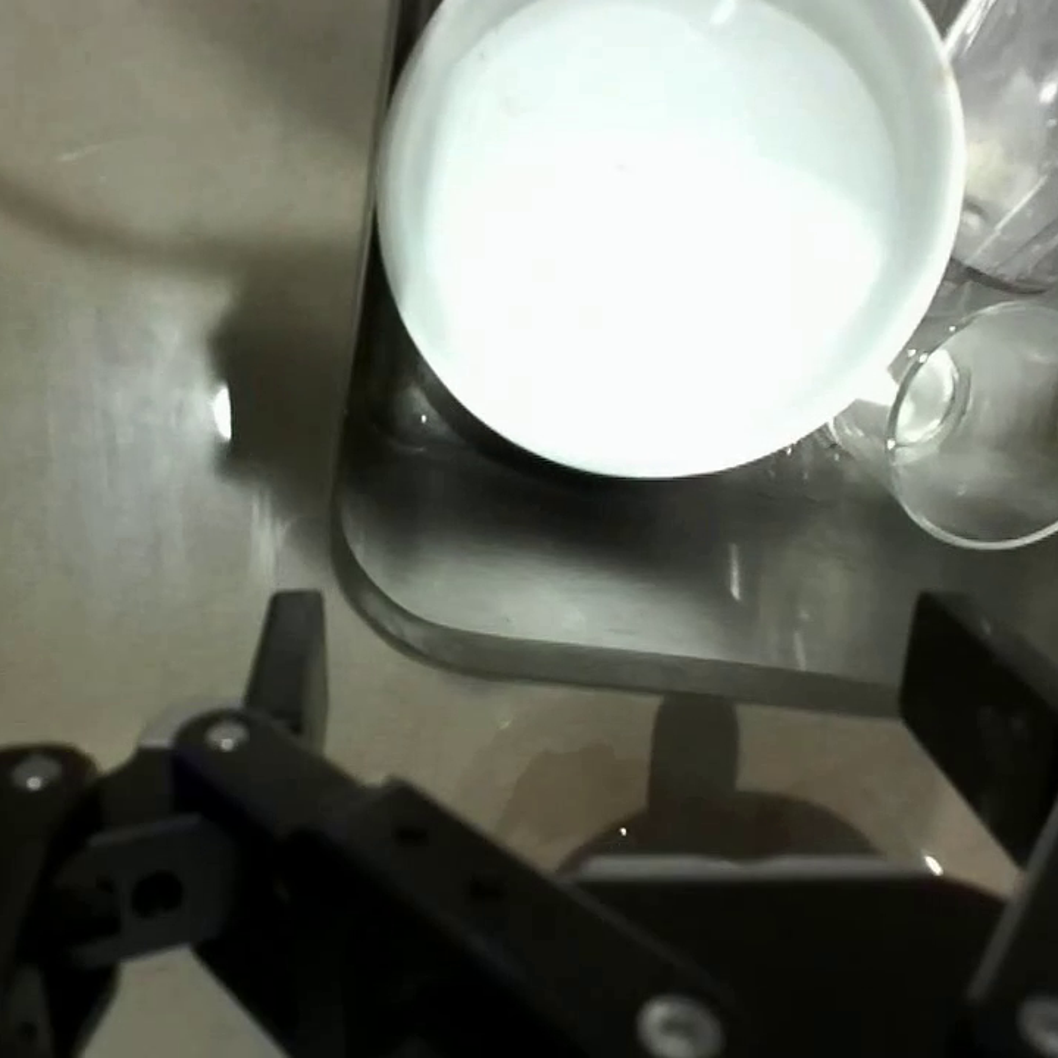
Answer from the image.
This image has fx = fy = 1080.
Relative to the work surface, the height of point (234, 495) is zero centimetres.
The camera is twenty centimetres above the work surface.
